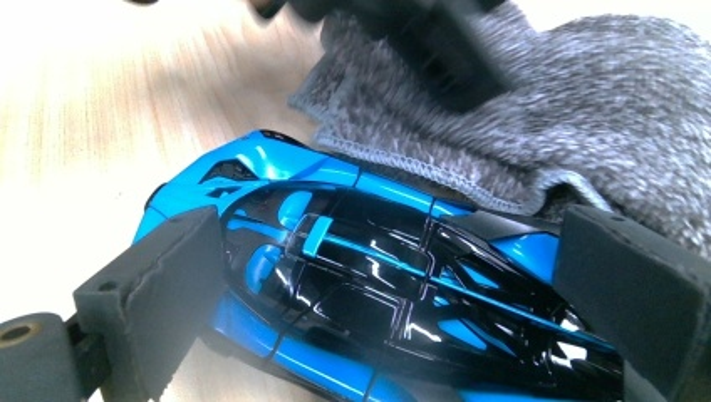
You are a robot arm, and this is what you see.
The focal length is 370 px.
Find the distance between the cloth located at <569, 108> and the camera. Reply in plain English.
The distance between the lens and the cloth located at <569, 108> is 123 mm.
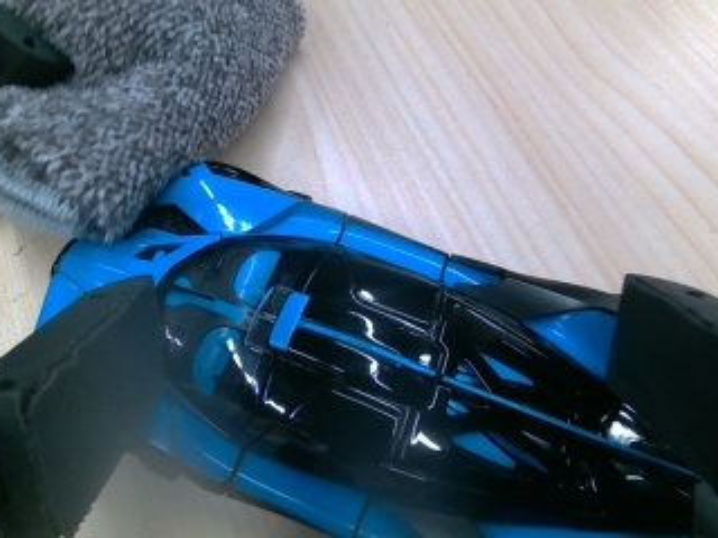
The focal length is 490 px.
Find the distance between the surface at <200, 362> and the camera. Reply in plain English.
The distance between the lens and the surface at <200, 362> is 96 mm.
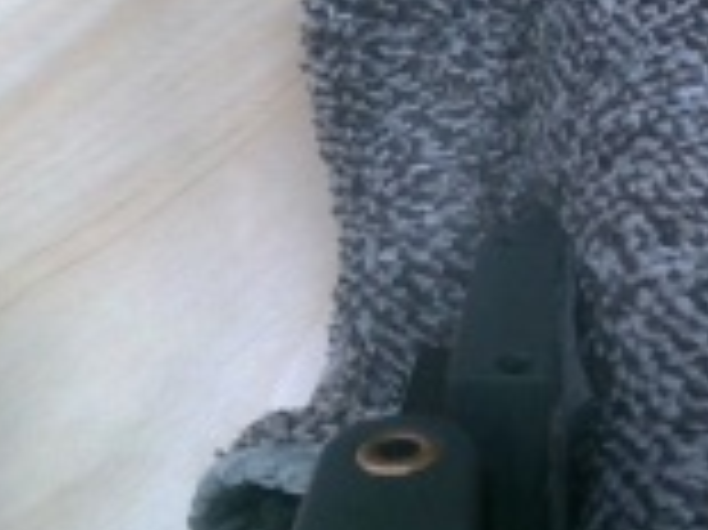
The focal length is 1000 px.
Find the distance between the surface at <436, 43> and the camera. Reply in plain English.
The distance between the lens and the surface at <436, 43> is 105 mm.
